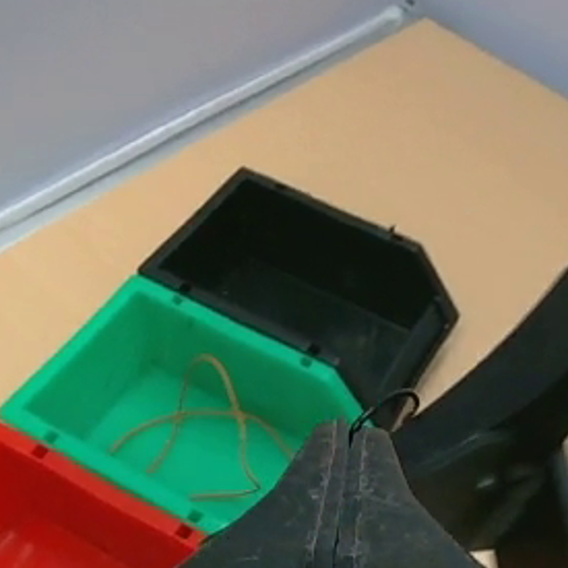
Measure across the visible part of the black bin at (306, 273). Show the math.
Real size ≈ 18.2 cm
Opposite edges: (197, 210), (436, 350)
Size in pixels = sqrt((436 - 197)^2 + (350 - 210)^2) = 277 px
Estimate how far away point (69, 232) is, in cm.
60.3
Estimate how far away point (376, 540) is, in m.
0.090
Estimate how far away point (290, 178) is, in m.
0.673
